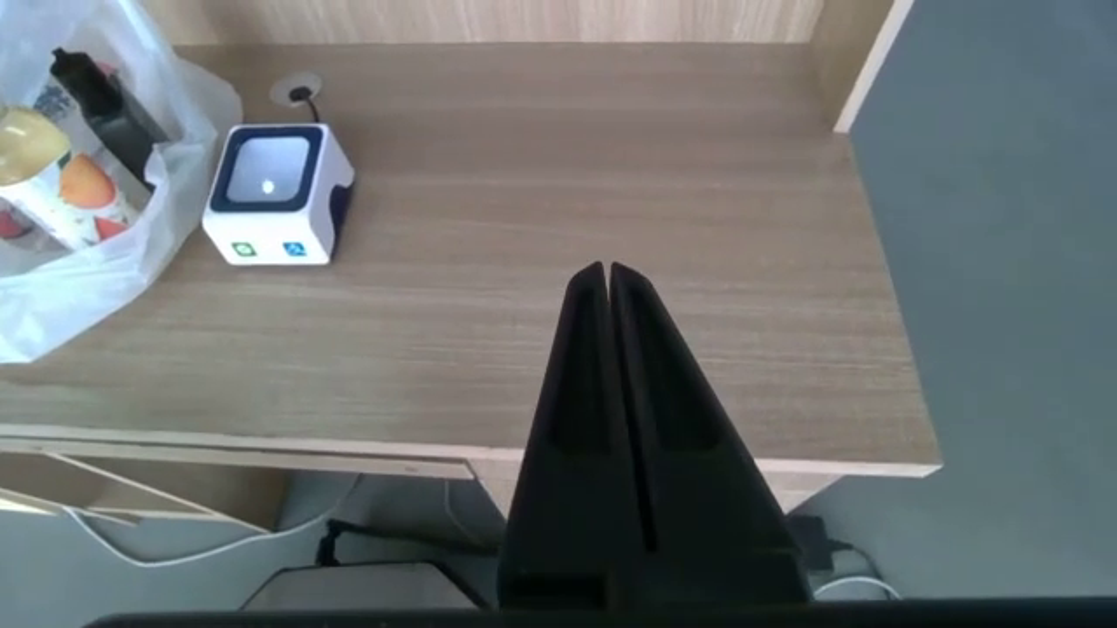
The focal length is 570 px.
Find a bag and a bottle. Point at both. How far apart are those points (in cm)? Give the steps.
Bag: pixel (63, 288), depth ≈ 43.5 cm
Bottle: pixel (117, 119), depth ≈ 49.0 cm
Gap in the image plane ≈ 14.8 cm
Depth gap = 49.0 - 43.5 = 5.5 cm
Total distance = √(gap in the image plane² + depth gap²) = √(14.8² + 5.5²) = 15.8 cm
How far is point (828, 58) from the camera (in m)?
0.60
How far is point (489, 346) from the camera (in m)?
0.46
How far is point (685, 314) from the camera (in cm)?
47.9
